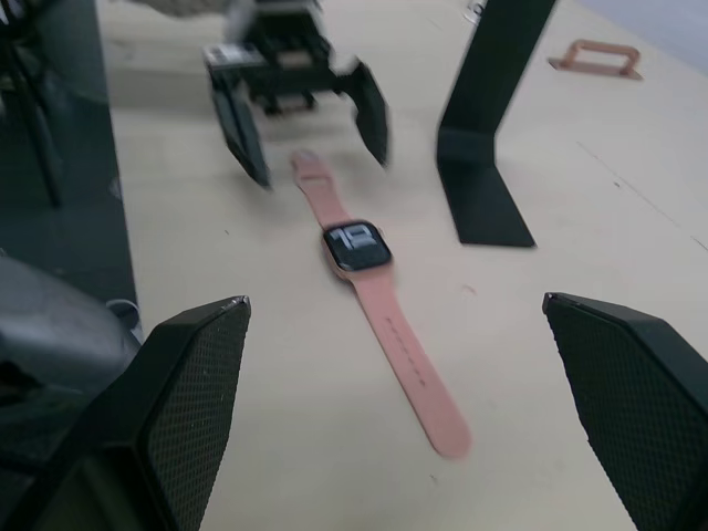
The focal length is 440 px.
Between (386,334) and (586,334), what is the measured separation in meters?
0.146

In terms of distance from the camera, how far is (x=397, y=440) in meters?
0.191

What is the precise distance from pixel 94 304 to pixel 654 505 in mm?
465

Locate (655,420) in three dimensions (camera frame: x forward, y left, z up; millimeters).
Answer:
(66, -46, -24)

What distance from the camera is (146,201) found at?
0.256 m

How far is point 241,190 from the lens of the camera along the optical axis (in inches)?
10.91

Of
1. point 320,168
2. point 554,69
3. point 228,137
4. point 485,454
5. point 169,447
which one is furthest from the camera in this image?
point 554,69

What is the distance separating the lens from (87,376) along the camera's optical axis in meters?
0.404

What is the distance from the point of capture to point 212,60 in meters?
0.239

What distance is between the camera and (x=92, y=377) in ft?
1.345

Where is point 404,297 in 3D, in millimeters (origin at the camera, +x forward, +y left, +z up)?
(247, -28, -19)

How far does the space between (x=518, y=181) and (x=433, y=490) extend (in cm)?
25.5

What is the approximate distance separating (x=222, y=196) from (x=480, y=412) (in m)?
0.192

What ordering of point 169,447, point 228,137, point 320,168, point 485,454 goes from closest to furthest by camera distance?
point 169,447, point 485,454, point 228,137, point 320,168

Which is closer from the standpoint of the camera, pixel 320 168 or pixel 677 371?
pixel 677 371

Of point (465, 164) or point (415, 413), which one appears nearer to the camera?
point (415, 413)

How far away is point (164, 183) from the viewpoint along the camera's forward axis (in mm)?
269

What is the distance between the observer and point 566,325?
0.306ft

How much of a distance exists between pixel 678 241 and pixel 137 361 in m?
0.390

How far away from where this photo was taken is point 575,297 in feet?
0.314

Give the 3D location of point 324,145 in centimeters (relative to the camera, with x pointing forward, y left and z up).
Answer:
(32.9, 2.3, 8.9)

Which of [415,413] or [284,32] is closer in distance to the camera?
[415,413]

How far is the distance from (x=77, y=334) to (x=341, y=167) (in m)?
0.278
